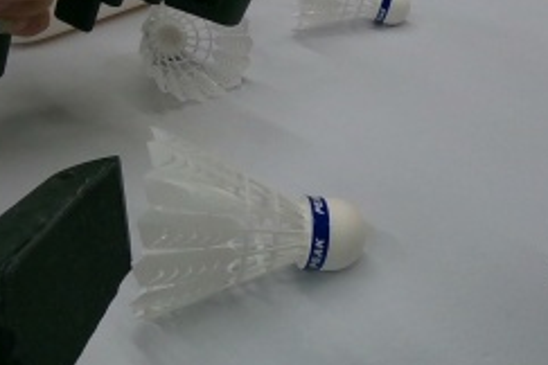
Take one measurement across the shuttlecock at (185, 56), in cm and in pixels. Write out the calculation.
Real span ≈ 6.2 cm
Edges: (140, 48), (247, 68)
Span in the image = √((247 − 140)² + (68 − 48)²) = 109 px
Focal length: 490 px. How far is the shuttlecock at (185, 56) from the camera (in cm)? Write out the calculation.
Depth = focal length × real span ÷ span in the image = 490 × 6.2 ÷ 109 = 27.9 cm
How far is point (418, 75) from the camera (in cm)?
29.1
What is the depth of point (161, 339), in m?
0.160
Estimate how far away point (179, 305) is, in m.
0.156
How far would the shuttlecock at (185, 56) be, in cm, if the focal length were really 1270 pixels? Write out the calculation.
Depth = focal length × real span ÷ span in the image = 1270 × 6.2 ÷ 109 = 72.2 cm
